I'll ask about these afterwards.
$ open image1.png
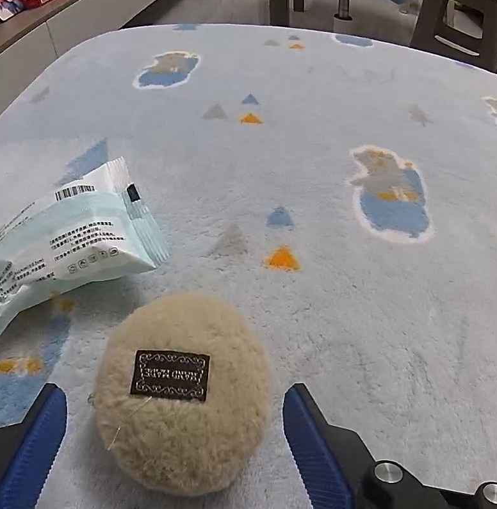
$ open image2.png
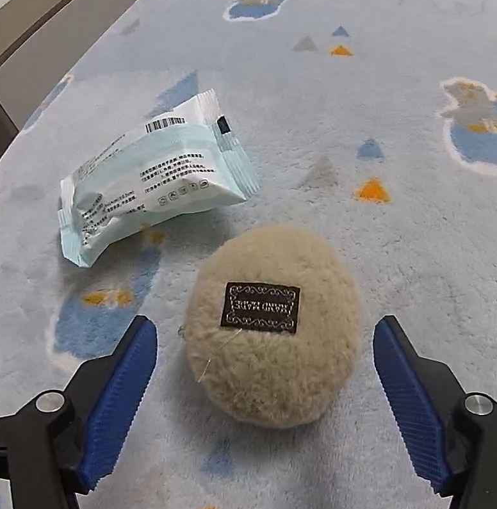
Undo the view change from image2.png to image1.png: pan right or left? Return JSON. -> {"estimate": "left"}
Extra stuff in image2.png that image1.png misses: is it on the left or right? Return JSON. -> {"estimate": "left"}
